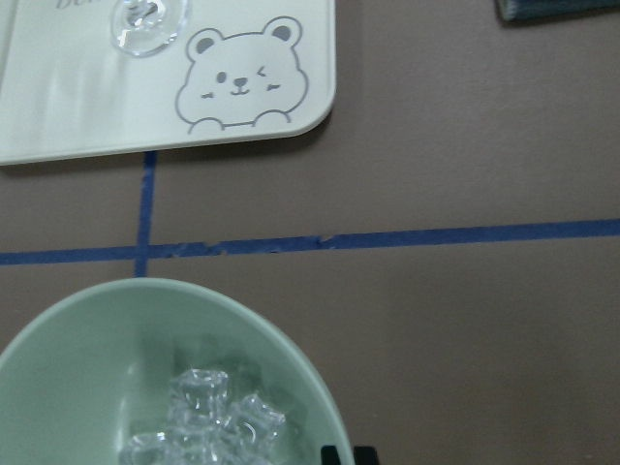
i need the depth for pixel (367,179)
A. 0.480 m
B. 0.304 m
B. 0.304 m
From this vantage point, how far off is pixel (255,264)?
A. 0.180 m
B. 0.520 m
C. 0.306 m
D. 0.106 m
C. 0.306 m
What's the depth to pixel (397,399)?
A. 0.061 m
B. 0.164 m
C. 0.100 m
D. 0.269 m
D. 0.269 m
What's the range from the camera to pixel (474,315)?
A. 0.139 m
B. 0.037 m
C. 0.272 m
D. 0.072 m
C. 0.272 m
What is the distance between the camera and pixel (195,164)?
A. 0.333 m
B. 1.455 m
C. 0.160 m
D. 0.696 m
A. 0.333 m
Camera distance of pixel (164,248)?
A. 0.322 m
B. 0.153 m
A. 0.322 m
